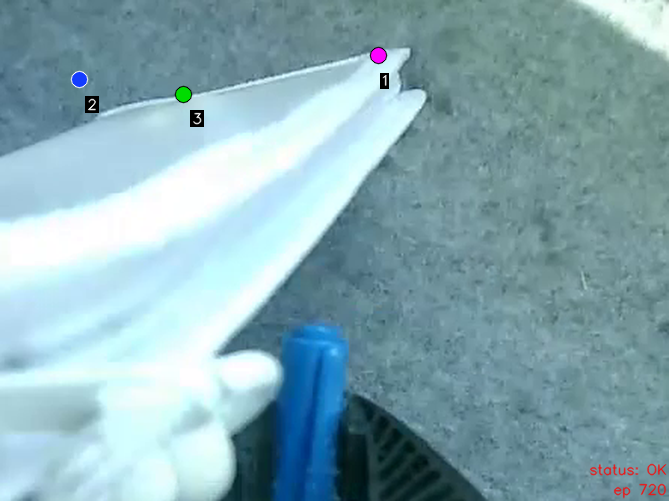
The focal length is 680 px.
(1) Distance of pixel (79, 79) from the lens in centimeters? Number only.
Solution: 31.4
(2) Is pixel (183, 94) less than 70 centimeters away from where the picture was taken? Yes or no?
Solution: yes
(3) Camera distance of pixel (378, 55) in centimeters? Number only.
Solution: 29.8
